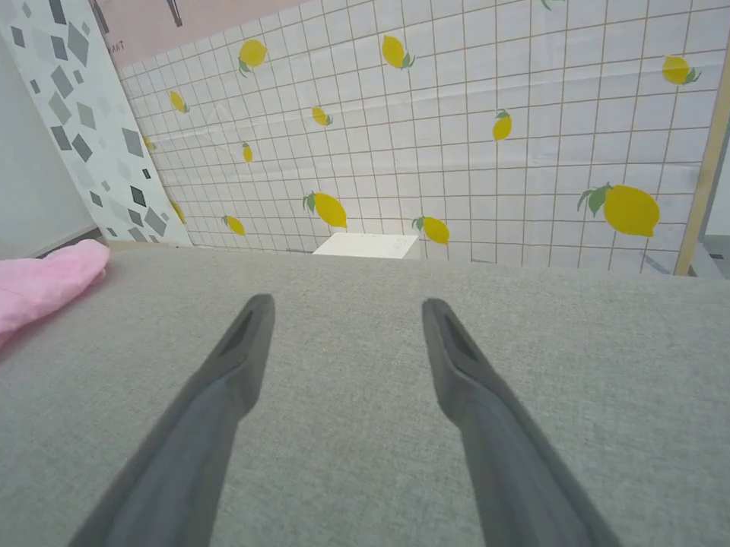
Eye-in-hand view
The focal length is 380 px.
- Let me know whether the white box located at (365, 245) is farther from the camera than 1000 millimeters.
= Nope.
- Let me know whether the lemon-patterned grid wall located at (455, 137) is farther from the camera than 300 millimeters.
= Yep.
- Let me know whether the spot at pixel (194, 96) is farther from the camera than 2000 millimeters.
= Nope.
- Let me know whether the spot at pixel (299, 37) is farther from the camera than 1000 millimeters.
= Nope.
- Let me know whether the spot at pixel (614, 357) is farther from the camera than 80 millimeters.
= Yep.
- Let me know whether the spot at pixel (32, 143) is farther from the camera than 1000 millimeters.
= Yep.
- Can you tell how far the spot at pixel (329, 377) is from the camera in millimeters? Roughly is fine.
= 192
